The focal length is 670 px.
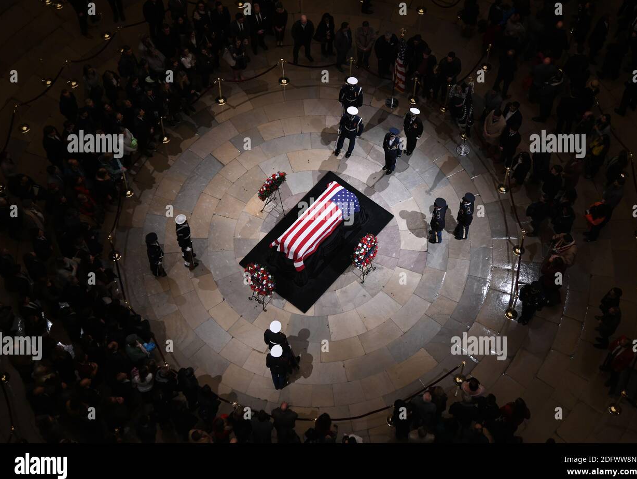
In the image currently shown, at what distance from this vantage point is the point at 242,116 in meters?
20.0

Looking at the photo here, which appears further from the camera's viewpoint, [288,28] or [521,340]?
[288,28]

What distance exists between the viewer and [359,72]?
20.9 metres

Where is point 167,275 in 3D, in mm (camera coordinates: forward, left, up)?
(17267, 3873, -927)

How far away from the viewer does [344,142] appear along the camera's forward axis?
19540 millimetres

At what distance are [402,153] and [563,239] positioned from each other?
5553 mm

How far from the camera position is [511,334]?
53.3 feet

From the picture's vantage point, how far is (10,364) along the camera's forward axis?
1548cm

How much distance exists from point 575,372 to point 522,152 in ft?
18.6

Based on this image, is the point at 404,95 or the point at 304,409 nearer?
the point at 304,409

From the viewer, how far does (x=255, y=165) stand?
62.5 ft

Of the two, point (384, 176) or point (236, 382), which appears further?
point (384, 176)

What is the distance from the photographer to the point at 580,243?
17256 millimetres

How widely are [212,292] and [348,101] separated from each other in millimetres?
6556

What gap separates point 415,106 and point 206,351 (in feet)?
31.8

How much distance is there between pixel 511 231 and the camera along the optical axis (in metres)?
17.8

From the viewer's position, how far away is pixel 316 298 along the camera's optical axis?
1687cm

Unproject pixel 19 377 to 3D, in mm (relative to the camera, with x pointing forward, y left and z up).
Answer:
(15373, 6810, -3153)

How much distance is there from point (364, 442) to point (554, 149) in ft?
32.5

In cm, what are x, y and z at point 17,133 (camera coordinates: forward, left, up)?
(1883, 841, 297)

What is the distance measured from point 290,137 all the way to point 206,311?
19.5ft
